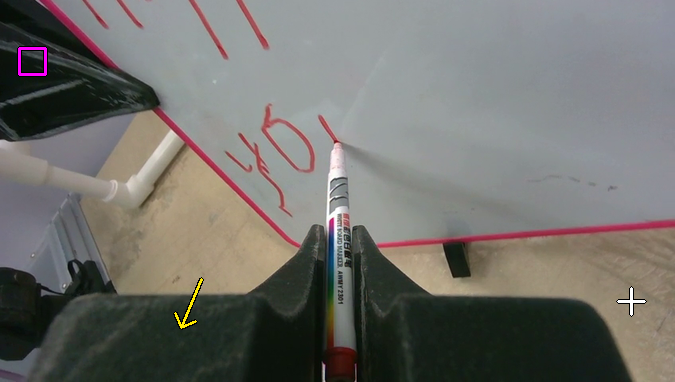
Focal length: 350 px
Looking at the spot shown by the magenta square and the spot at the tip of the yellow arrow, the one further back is the spot shown by the magenta square.
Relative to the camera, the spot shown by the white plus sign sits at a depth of 0.204 meters.
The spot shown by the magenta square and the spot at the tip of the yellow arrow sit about 0.217 meters from each other.
